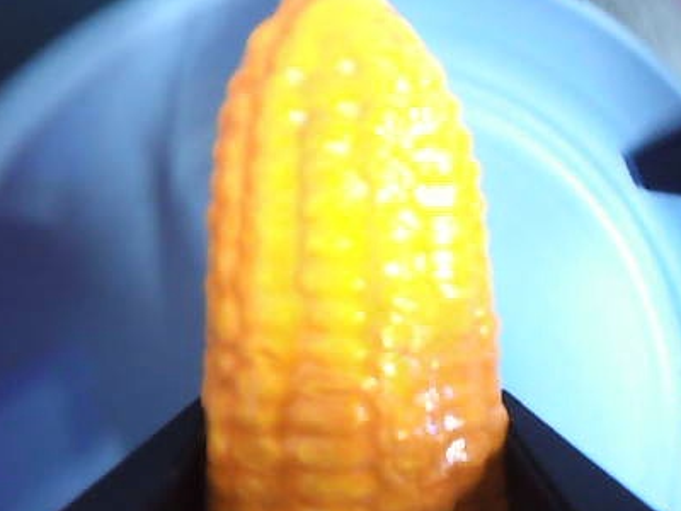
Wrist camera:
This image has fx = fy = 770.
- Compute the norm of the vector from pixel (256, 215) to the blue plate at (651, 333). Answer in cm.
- approximately 17.4 centimetres
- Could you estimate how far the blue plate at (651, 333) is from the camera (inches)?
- approximately 9.1 inches
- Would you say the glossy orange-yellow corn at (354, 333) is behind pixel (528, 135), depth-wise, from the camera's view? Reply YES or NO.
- NO
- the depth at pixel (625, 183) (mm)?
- approximately 224 millimetres
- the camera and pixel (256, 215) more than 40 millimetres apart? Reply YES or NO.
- YES
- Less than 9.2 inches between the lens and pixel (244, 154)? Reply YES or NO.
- YES
